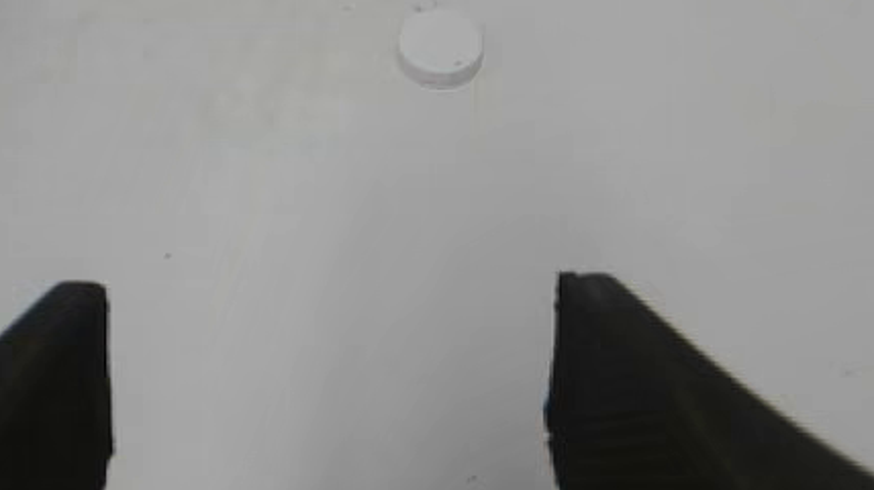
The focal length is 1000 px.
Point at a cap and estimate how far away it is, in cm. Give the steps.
Pixel: (440, 47)
Edge pixels: (397, 49), (482, 49)
Apparent size = 482 - 397 = 85 px
Physical size ≈ 4.0 cm
Depth = focal length × physical size / apparent size = 1000 × 4.0 / 85 = 47.1 cm
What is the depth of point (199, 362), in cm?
37.0
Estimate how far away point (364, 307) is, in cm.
38.5
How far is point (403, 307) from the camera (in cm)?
38.5
